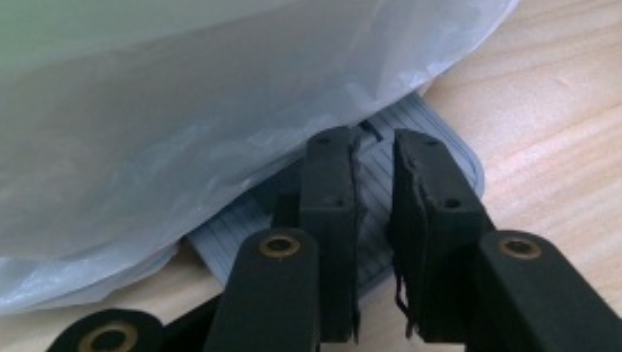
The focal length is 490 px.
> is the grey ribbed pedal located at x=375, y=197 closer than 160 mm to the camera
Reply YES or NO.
YES
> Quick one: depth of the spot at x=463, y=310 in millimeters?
~76 mm
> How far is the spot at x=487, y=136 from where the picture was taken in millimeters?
~138 mm
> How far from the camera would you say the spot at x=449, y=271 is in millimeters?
~74 mm
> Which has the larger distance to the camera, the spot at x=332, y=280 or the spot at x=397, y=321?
the spot at x=397, y=321
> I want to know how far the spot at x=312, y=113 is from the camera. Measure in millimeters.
~92 mm
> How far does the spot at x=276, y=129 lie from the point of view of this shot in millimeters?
~90 mm
